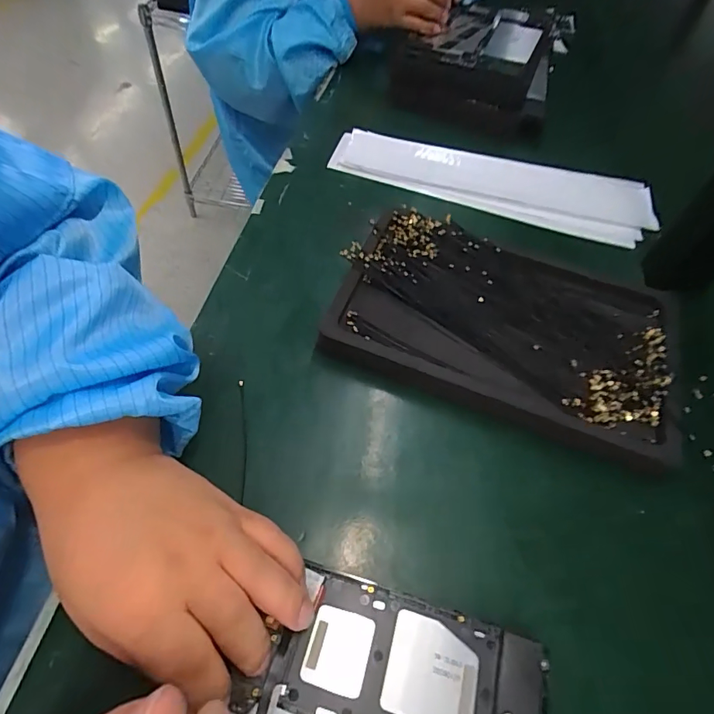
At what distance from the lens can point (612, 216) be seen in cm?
43.3

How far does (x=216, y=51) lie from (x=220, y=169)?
0.86m

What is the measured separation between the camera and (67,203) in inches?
8.93

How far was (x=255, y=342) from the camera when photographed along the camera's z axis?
326mm

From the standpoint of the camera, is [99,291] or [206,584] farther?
[99,291]

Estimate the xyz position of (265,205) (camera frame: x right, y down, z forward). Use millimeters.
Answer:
(-82, -135, 412)

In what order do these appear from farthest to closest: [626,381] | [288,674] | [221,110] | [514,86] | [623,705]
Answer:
[221,110], [514,86], [626,381], [623,705], [288,674]

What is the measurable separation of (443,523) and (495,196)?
0.31 metres

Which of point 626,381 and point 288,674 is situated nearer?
point 288,674

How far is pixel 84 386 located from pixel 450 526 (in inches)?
8.18

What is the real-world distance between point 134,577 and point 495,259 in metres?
0.32

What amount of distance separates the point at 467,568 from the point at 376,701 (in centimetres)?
8.4

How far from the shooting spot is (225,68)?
1.909ft

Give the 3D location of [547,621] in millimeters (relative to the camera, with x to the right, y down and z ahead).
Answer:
(103, 144, 251)

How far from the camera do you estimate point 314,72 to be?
0.57 metres

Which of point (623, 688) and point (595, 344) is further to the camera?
point (595, 344)

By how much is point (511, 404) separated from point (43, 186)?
0.939ft

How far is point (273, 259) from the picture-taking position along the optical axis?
1.220ft

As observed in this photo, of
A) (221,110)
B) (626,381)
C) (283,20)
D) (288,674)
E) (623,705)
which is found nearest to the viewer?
(288,674)

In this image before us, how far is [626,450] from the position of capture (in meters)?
0.29

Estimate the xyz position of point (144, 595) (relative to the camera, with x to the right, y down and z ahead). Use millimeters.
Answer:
(-83, 93, 179)

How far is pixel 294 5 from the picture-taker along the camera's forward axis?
0.53 meters

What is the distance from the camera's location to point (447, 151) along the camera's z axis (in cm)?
46.9
